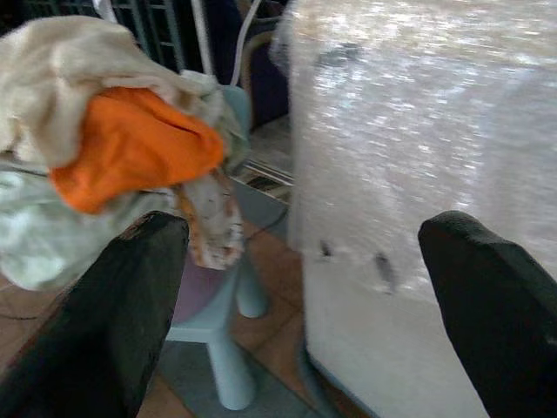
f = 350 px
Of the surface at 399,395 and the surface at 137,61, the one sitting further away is the surface at 399,395.
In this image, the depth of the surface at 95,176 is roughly 13.9 inches.
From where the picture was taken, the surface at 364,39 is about 12.0 inches away.
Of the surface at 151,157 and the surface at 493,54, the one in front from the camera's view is the surface at 493,54.
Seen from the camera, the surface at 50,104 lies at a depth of 13.8 inches.
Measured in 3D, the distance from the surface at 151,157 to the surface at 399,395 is 19.7 inches.
